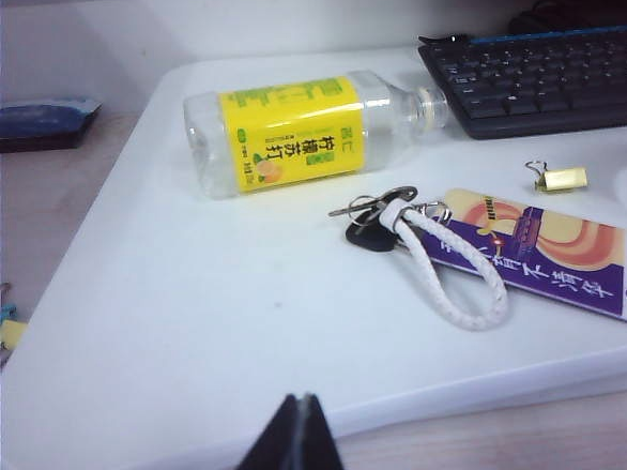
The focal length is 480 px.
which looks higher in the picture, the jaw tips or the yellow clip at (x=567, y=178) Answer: The yellow clip at (x=567, y=178) is higher in the picture.
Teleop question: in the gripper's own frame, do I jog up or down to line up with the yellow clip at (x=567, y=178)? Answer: For pointing at the yellow clip at (x=567, y=178), the required vertical shift in the gripper's frame is down.
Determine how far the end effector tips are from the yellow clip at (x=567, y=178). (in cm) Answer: Measured from the fingertips, the yellow clip at (x=567, y=178) is 25.9 cm away.
